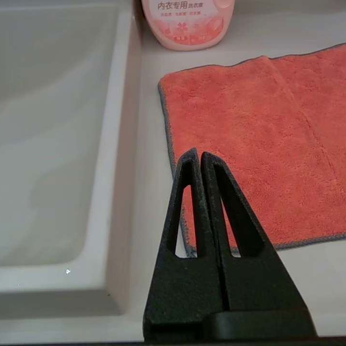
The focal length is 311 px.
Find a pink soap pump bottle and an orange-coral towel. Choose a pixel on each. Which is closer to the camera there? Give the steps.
Pink soap pump bottle: at (188, 21), depth ≈ 33.9 cm
Orange-coral towel: at (313, 144), depth ≈ 29.0 cm
Comparison: 29.0 < 33.9
Closer: orange-coral towel
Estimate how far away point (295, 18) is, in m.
0.399
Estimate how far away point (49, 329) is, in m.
0.222
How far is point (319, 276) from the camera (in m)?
0.233
